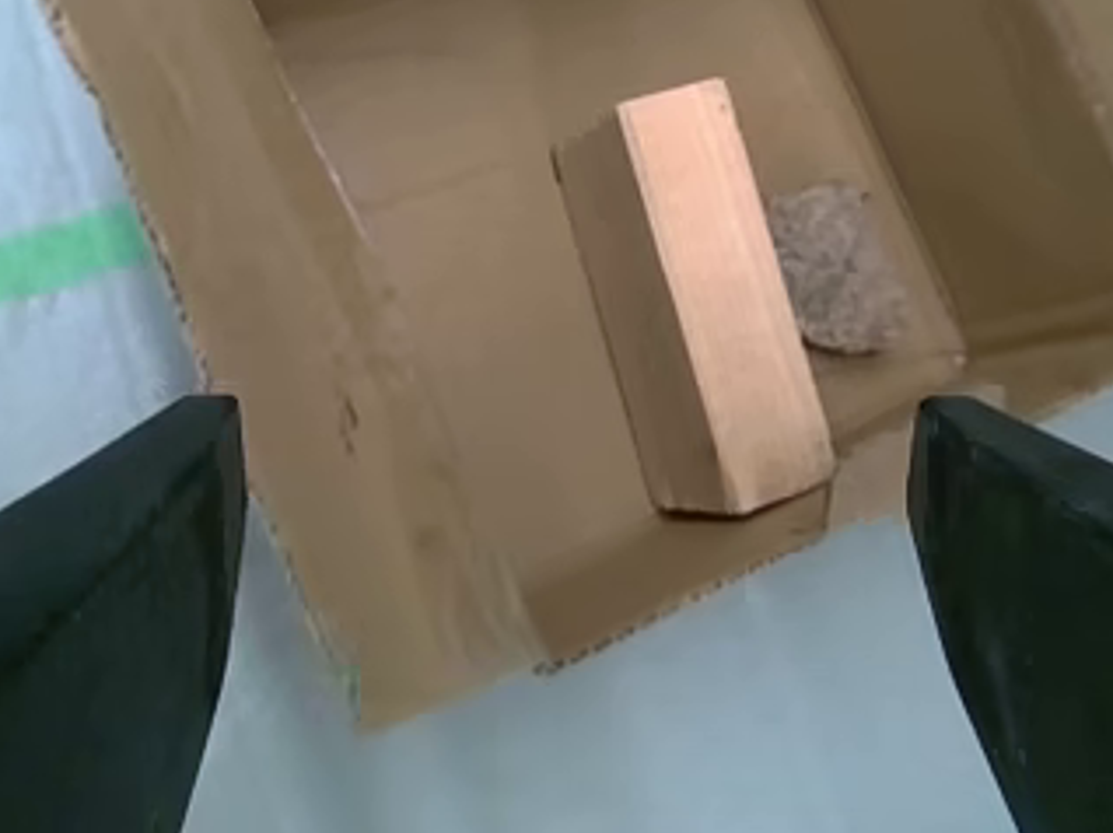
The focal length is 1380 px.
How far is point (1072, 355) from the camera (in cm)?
42.3
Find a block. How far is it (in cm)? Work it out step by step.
Position in the image: (663, 197)
Edges: (633, 100), (752, 510)
Span in pixels = sqrt((752 - 633)^2 + (510 - 100)^2) = 427 px
Actual span ≈ 12.1 cm
Distance = focal length * actual span / span in pixels = 1380 * 12.1 / 427 = 39.1 cm
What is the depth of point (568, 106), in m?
0.461
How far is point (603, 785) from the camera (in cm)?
41.6
